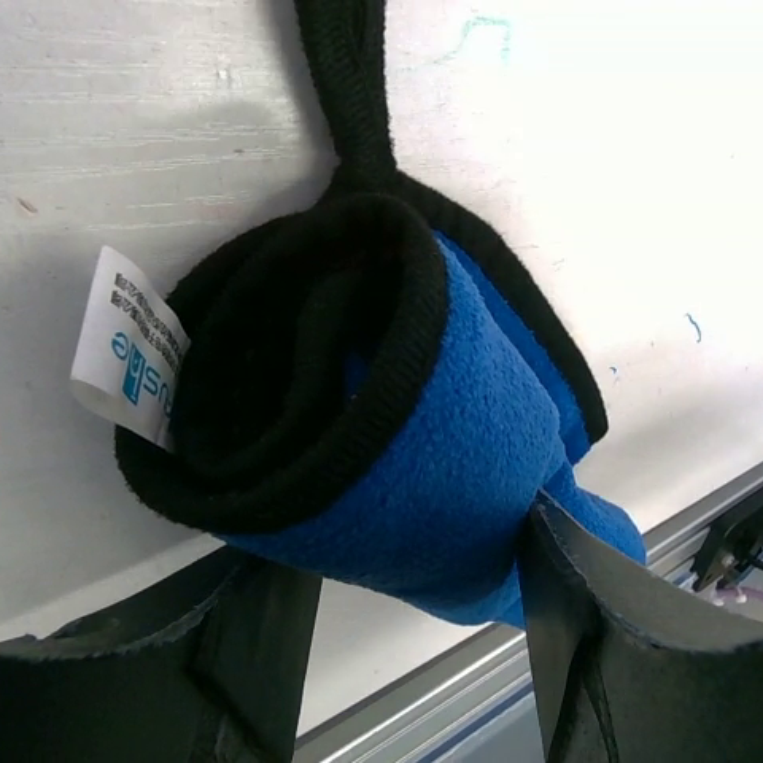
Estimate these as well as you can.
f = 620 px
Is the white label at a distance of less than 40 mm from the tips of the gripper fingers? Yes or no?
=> no
